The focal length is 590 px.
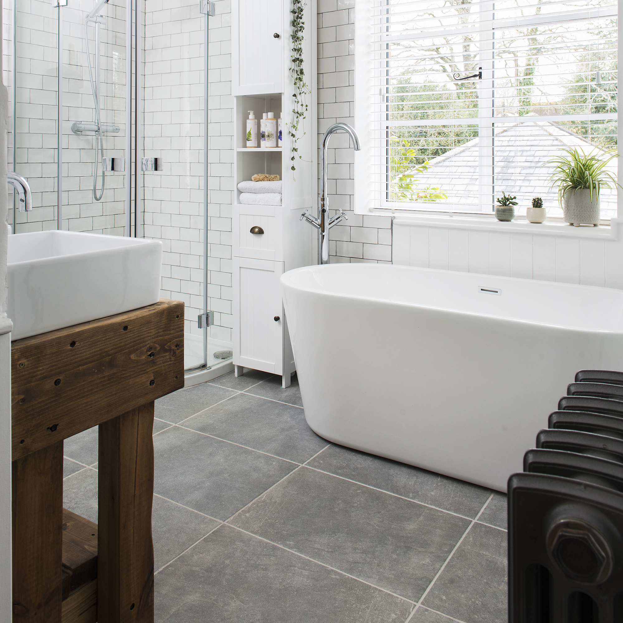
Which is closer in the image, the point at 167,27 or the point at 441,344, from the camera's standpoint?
the point at 441,344

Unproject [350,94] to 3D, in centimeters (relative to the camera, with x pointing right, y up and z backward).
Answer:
(23, 128, -351)

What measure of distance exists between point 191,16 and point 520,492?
136 inches

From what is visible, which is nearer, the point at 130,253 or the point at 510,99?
the point at 130,253

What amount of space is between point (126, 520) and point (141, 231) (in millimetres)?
2170

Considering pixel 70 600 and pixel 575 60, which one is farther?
pixel 575 60

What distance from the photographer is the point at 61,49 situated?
2.85 m

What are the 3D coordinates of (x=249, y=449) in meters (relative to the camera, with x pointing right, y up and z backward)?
(-0.29, -0.64, -2.75)

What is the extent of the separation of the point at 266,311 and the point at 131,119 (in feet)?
4.22

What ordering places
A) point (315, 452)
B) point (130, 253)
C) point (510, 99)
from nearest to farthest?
point (130, 253)
point (315, 452)
point (510, 99)

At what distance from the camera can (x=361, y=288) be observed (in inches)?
132

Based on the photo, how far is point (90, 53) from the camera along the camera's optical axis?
2959 mm

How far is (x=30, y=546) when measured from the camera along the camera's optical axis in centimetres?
117

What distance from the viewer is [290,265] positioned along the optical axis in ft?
11.5

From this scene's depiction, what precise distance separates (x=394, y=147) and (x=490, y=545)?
8.05ft

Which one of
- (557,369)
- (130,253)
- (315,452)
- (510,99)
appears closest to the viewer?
(130,253)

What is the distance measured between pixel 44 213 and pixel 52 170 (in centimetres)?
21

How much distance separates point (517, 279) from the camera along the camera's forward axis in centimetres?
294

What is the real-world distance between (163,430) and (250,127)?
1.81 metres

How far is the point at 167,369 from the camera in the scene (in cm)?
143

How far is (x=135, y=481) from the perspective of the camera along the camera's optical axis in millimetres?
1427

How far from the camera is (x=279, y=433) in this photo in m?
2.92

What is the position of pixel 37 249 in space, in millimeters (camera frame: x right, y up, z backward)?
(-749, 169, -1619)
